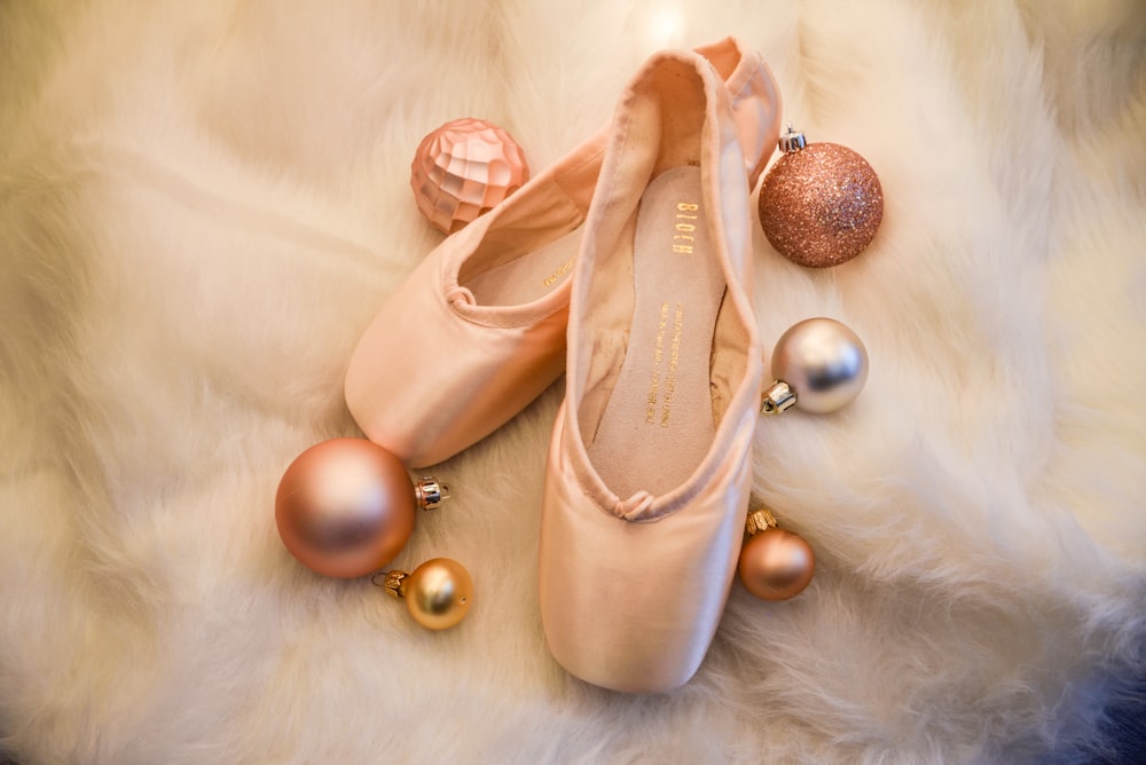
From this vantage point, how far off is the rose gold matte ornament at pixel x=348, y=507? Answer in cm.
40.4
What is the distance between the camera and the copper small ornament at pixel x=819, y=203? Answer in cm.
42.9
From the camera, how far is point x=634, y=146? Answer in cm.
42.5
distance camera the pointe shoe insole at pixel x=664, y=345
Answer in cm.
44.2
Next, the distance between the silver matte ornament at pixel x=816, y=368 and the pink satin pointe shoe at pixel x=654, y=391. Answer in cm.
6.4
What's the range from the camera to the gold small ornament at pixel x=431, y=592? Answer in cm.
41.3
